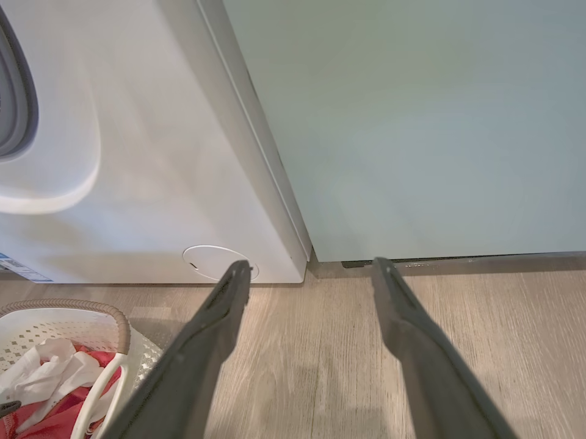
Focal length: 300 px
[request] Roughly how far is pixel (x=481, y=324) from pixel (x=341, y=385) in the actual scene? Report lengths in cm.
[reply] Best guess: 20.4 centimeters.
[request] Where along the depth axis is pixel (x=341, y=385), counting from the camera? Report lengths in cm.
[reply] About 37.9 centimeters.
[request] What's the distance to pixel (x=103, y=345) from the camera position? Report lengths in cm.
[reply] Around 46.4 centimeters.
[request] How far is pixel (x=55, y=209) from where the picture was taken? Report lengths in cm.
[reply] Roughly 38.8 centimeters from the viewpoint.
[request] Say the depth of pixel (x=284, y=59). Report lengths in cm.
[reply] It's 20.0 centimeters away.
[request] Pixel (x=481, y=324) or pixel (x=468, y=75): which one is farther away from the camera?
[reply] Pixel (x=481, y=324) is the more distant one.
